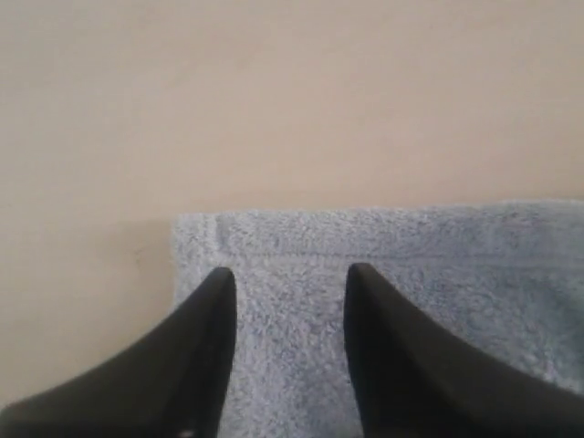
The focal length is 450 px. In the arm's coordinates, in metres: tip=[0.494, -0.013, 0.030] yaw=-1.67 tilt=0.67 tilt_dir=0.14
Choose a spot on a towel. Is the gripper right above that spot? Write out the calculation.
Towel: at (494, 271)
Where the gripper would land: (316, 322)
Error right in the image ≈ 0.061 m
Error up in the image ≈ 0.018 m
Image right, in the arm's axes = (cos(yaw), sin(yaw)) = (cos(-1.67), sin(-1.67)) = (-0.099, -0.995)
Image up, in the arm's axes = (-sin(yaw), cos(yaw)) = (0.995, -0.099)
Move = error right · image right + error up · image up = 0.061 · (-0.099, -0.995) + 0.018 · (0.995, -0.099) = (0.012, -0.062) m
Target = tip + move = (0.494, -0.013) + (0.012, -0.062) = (0.506, -0.075) m
Length of the move = √(0.012² + (-0.062)²) = 0.063 m
Lined up (within 0.02 m)? 0.063 ≥ 0.02, so no
